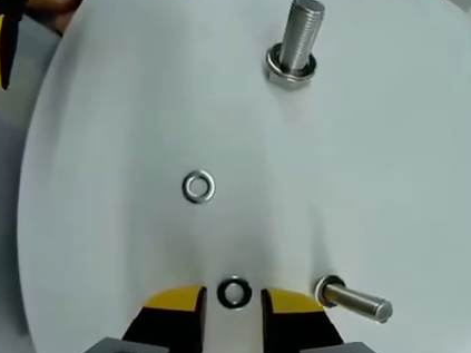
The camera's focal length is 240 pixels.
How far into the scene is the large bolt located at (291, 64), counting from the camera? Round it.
0.14 meters.
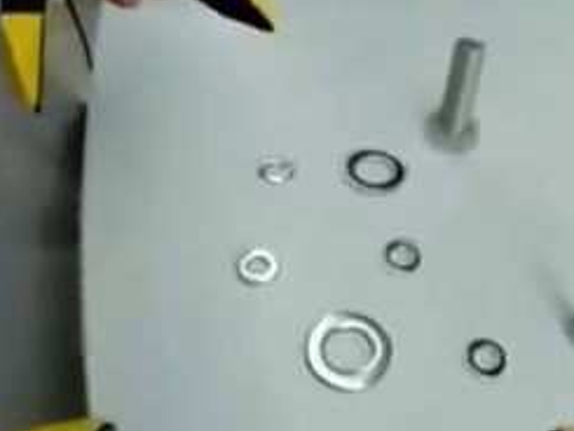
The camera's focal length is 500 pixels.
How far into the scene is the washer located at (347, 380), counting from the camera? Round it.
0.20 meters.
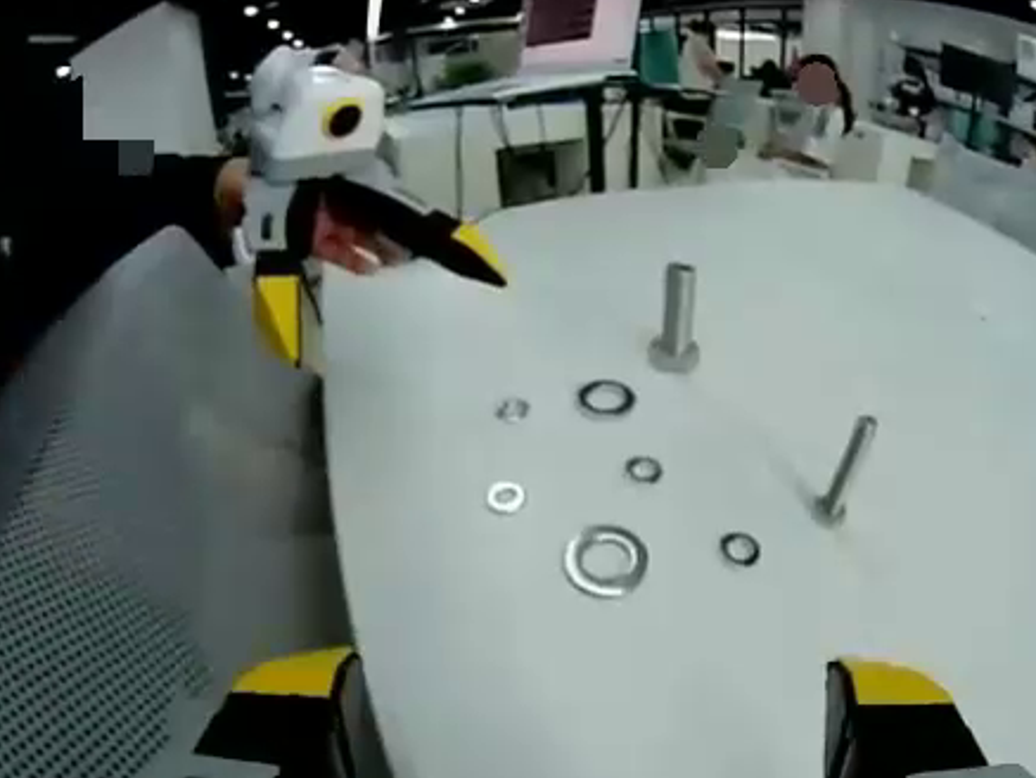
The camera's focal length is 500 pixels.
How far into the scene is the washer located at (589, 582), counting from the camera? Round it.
0.21 meters.
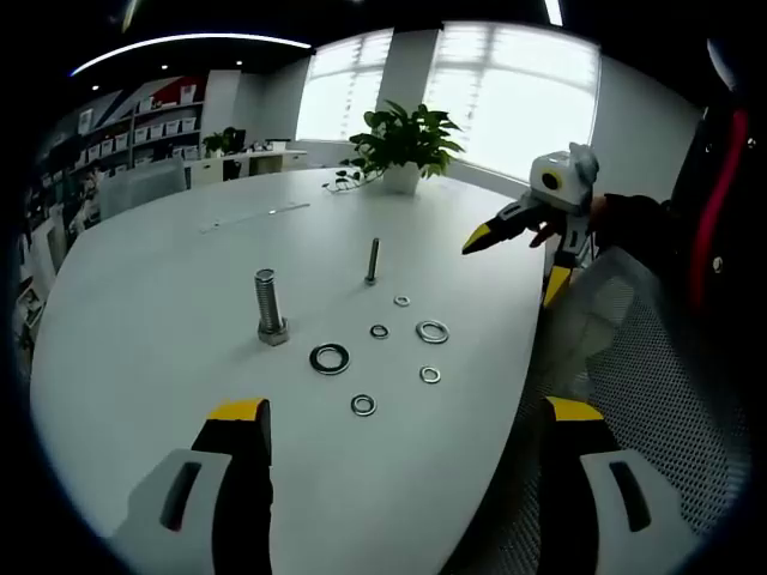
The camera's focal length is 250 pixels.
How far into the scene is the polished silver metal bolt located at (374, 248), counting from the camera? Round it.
0.31 meters.
